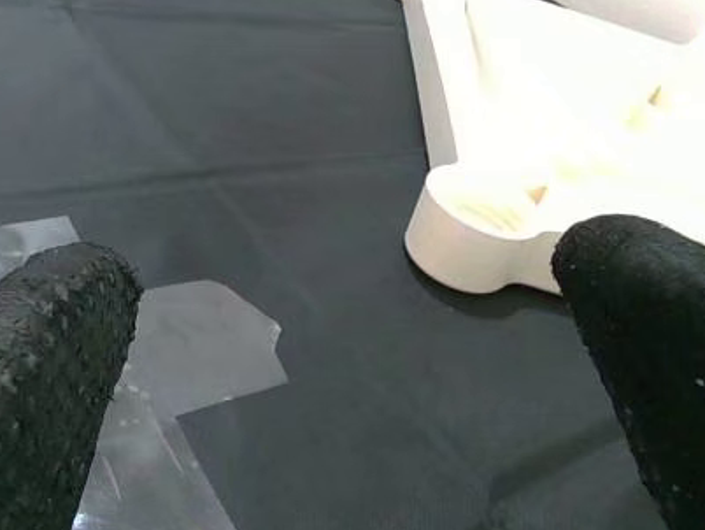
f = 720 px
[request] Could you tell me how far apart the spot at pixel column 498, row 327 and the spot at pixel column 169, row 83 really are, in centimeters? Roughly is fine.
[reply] It's about 22 cm.
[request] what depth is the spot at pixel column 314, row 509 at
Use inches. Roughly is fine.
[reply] Roughly 8 in from the viewpoint.
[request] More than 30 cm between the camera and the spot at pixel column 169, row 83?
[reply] Yes
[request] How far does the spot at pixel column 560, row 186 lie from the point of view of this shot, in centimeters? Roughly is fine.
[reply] Roughly 38 cm from the viewpoint.
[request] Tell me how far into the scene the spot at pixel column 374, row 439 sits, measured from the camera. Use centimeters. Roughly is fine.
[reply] The depth is 24 cm.
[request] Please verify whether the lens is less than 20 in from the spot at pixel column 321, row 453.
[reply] Yes
